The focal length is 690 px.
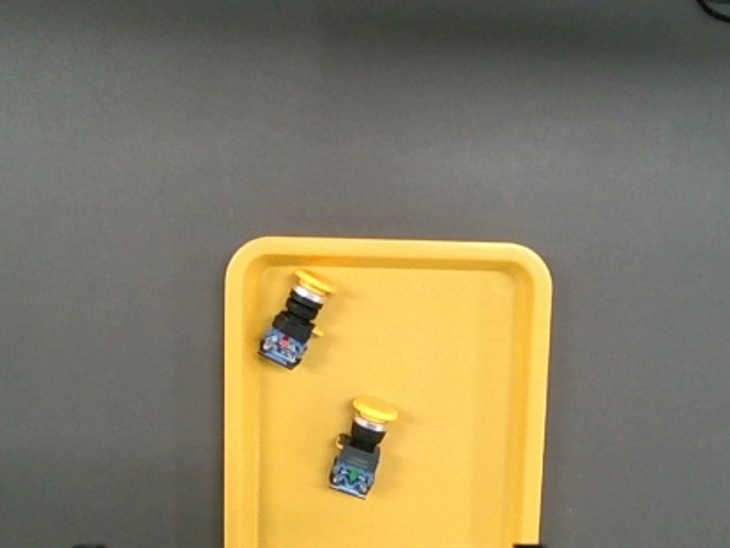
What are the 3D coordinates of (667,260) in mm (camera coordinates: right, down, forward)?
(253, -10, 582)

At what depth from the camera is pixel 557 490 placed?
1.924ft

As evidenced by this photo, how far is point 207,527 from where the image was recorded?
588 mm

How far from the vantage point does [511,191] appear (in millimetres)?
581

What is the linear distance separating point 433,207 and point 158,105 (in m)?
0.247

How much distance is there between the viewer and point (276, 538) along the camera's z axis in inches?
23.12

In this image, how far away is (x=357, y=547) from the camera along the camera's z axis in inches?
23.13

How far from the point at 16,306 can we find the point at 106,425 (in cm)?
13.0

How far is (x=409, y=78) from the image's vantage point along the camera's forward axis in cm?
58.0

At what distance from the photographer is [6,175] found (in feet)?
1.910

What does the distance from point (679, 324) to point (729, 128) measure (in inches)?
6.52

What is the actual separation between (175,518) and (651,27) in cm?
57.9

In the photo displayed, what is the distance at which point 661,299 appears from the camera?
583 mm

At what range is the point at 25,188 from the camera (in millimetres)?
582

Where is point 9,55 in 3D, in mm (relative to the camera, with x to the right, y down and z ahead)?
(-300, -184, 580)

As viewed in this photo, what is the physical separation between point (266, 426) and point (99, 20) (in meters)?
0.370

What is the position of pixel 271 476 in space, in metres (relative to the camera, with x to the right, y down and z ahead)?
(-0.082, 0.178, 0.586)

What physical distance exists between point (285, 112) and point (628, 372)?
36.3 cm
